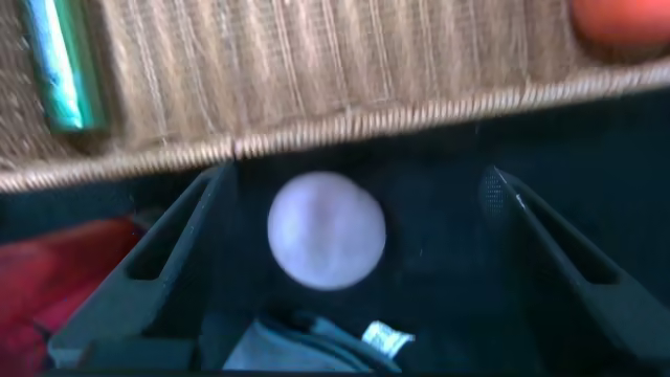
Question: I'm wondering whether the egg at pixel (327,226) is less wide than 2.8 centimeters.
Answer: no

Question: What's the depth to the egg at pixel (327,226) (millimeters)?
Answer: 178 millimeters

